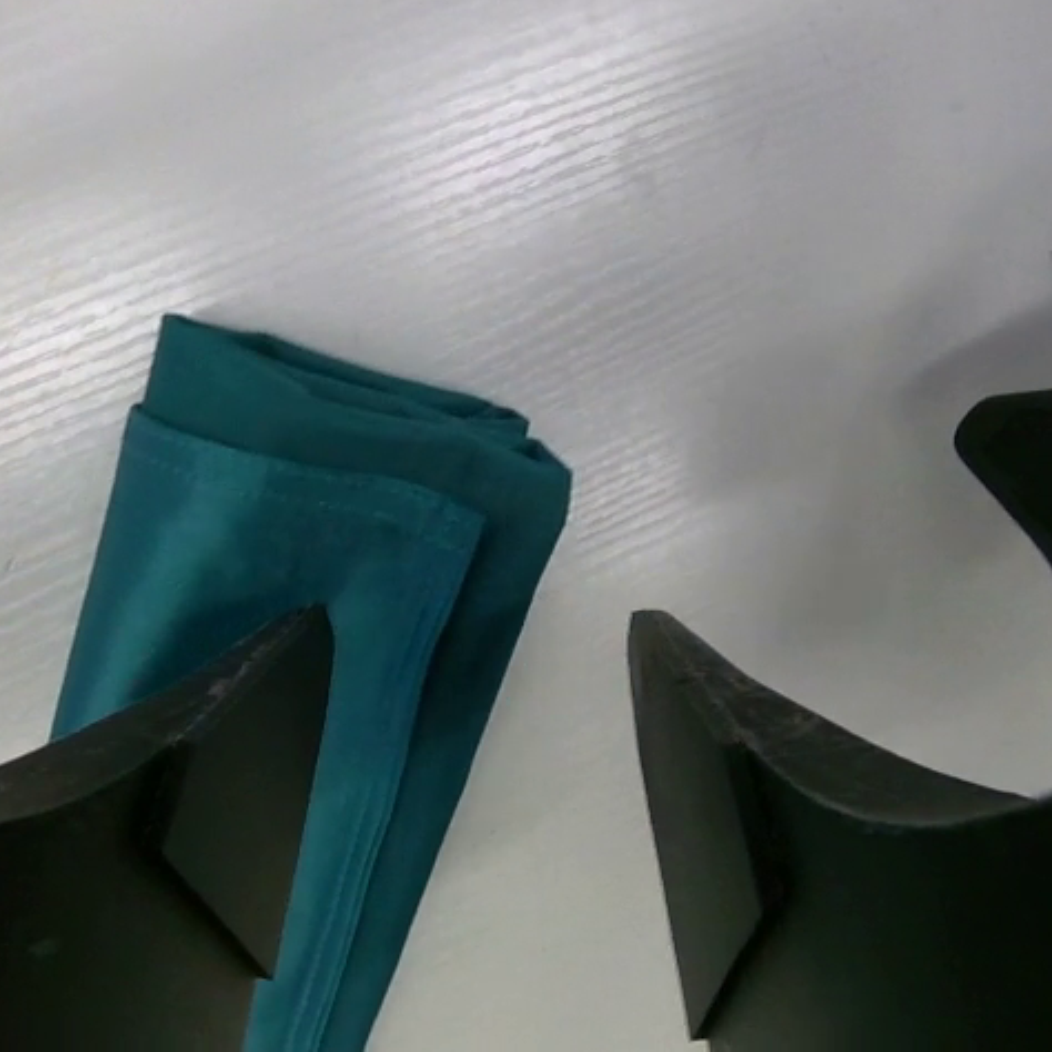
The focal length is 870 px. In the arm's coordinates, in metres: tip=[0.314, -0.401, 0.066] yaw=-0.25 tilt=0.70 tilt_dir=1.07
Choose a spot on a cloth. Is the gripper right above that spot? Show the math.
Cloth: at (291, 476)
Spot straight below the gripper: (454, 581)
Gap right in the picture ~ -0.031 m
Gap up in the picture ~ 0.023 m
Picture right, in the arm's axes = (cos(yaw), sin(yaw)) = (cos(-0.25), sin(-0.25)) = (0.969, -0.247)
Picture up, in the arm's axes = (-sin(yaw), cos(yaw)) = (0.247, 0.969)
Move = gap right * picture right + gap up * picture up = -0.031 * (0.969, -0.247) + 0.023 * (0.247, 0.969) = (-0.024, 0.030) m
Target = tip + move = (0.314, -0.401) + (-0.024, 0.030) = (0.290, -0.371) m
Distance to move = sqrt((-0.024)**2 + 0.030**2) = 0.038 m
Lined up (within 0.02 m)? 0.038 >= 0.02, so no
